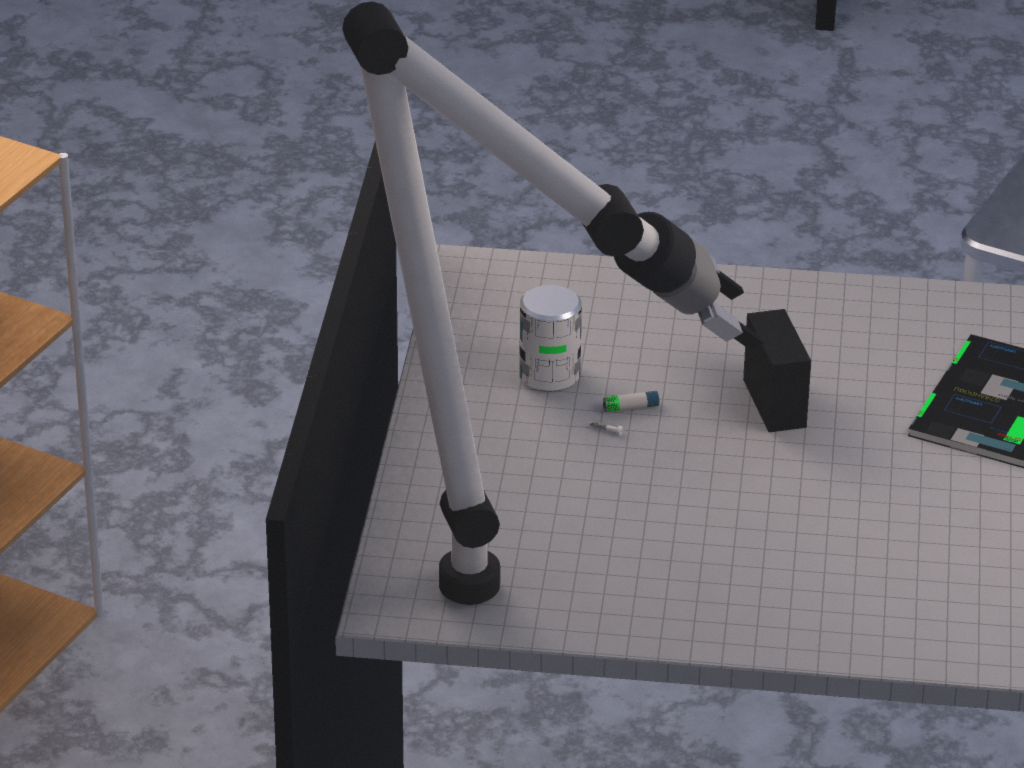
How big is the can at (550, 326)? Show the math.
True span ≈ 12.7 cm
Edges: (550, 285), (550, 391)
Apparent span = 391 - 285 = 106 px
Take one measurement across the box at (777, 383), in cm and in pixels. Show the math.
True span ≈ 14.6 cm
Edges: (777, 310), (777, 431)
Apparent span = 431 - 310 = 121 px
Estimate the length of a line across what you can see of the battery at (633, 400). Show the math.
True span ≈ 6.7 cm
Edges: (603, 404), (658, 398)
Apparent span = √((658 - 603)² + (404 - 398)²) = 55 px
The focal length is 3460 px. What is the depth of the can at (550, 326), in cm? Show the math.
Distance = focal length × true span / apparent span = 3460 × 12.7 / 106 = 414.5 cm
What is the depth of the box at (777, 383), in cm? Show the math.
Distance = focal length × true span / apparent span = 3460 × 14.6 / 121 = 417.5 cm
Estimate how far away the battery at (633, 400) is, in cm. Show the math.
Distance = focal length × true span / apparent span = 3460 × 6.7 / 55 = 421.5 cm
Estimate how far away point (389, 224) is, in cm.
435.2
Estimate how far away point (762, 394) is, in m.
4.09
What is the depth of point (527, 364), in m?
4.13
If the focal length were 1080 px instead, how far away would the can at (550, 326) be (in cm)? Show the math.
Distance = focal length × true span / apparent span = 1080 × 12.7 / 106 = 129.4 cm
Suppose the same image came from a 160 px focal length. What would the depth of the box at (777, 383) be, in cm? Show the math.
Distance = focal length × true span / apparent span = 160 × 14.6 / 121 = 19.3 cm
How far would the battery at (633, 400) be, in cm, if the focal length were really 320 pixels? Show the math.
Distance = focal length × true span / apparent span = 320 × 6.7 / 55 = 39.0 cm
